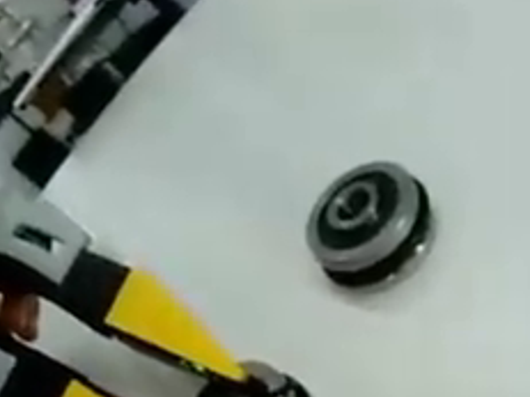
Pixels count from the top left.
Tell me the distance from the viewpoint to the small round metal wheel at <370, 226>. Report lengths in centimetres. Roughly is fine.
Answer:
Roughly 15 cm
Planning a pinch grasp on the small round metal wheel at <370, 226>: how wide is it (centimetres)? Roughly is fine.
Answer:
Roughly 4 cm
